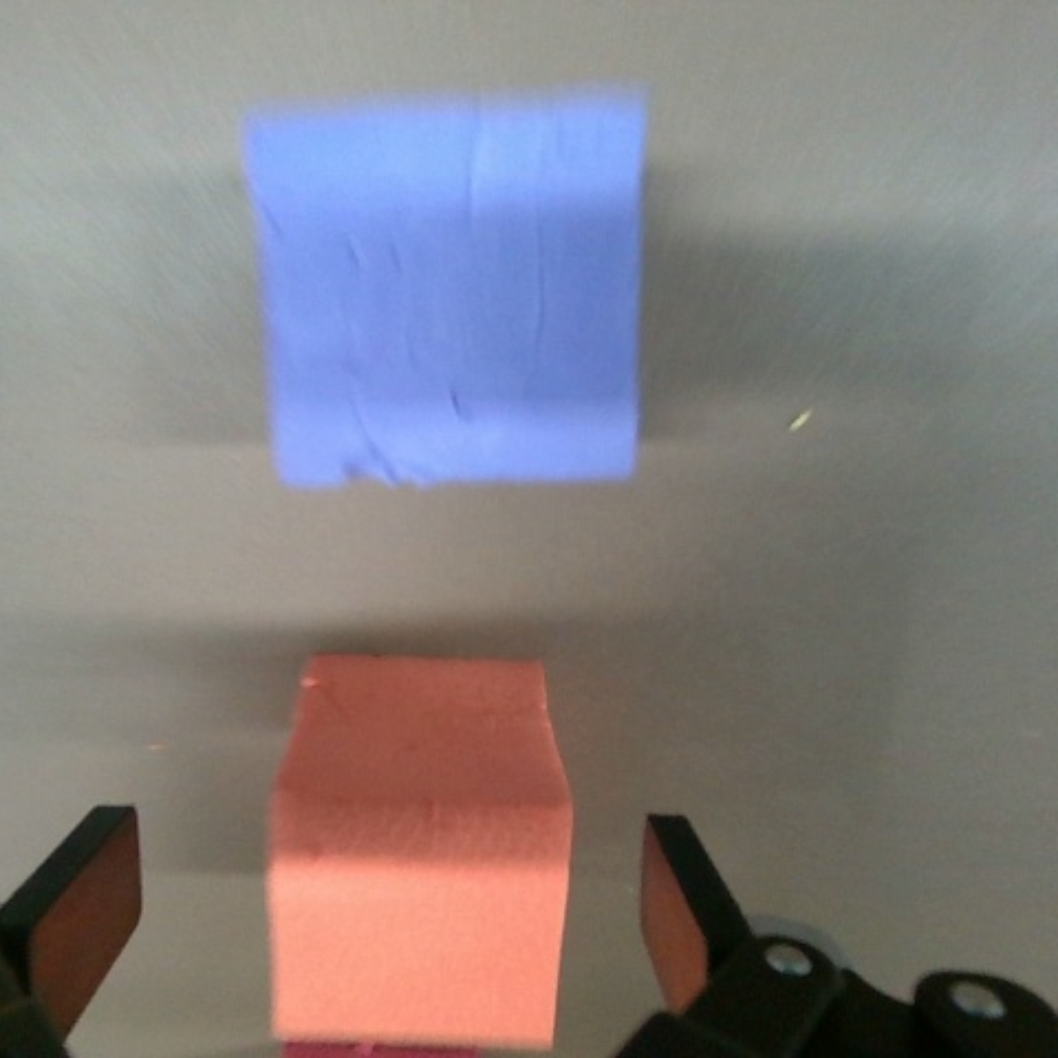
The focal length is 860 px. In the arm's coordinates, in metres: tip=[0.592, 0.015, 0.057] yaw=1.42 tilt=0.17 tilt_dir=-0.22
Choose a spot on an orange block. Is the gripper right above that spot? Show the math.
Orange block: pixel (422, 799)
Going straight down, the gripper lands at: (391, 861)
Offset right in the image ≈ 0.006 m
Offset up in the image ≈ 0.011 m
Image right, in the arm's axes = (cos(yaw), sin(yaw)) = (cos(1.42), sin(1.42)) = (0.150, 0.989)
Image up, in the arm's axes = (-sin(yaw), cos(yaw)) = (-0.989, 0.150)
Move = offset right × image right + offset up × image up = 0.006 × (0.150, 0.989) + 0.011 × (-0.989, 0.150) = (-0.010, 0.008) m
Goal = tip + move = (0.592, 0.015) + (-0.010, 0.008) = (0.582, 0.023) m
Distance to move = √((-0.010)² + 0.008²) = 0.013 m
Lined up (within 0.02 m)? 0.013 < 0.02, so yes
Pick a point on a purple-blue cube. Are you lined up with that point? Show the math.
Purple-blue cube: pixel (450, 241)
Going straight down, the gripper lands at: (391, 861)
Offset right in the image ≈ 0.014 m
Offset up in the image ≈ 0.113 m
Image right, in the arm's axes = (cos(yaw), sin(yaw)) = (cos(1.42), sin(1.42)) = (0.150, 0.989)
Image up, in the arm's axes = (-sin(yaw), cos(yaw)) = (-0.989, 0.150)
Move = offset right × image right + offset up × image up = 0.014 × (0.150, 0.989) + 0.113 × (-0.989, 0.150) = (-0.110, 0.031) m
Goal = tip + move = (0.592, 0.015) + (-0.110, 0.031) = (0.482, 0.046) m
Distance to move = √((-0.110)² + 0.031²) = 0.114 m
Lined up (within 0.02 m)? 0.114 ≥ 0.02, so no
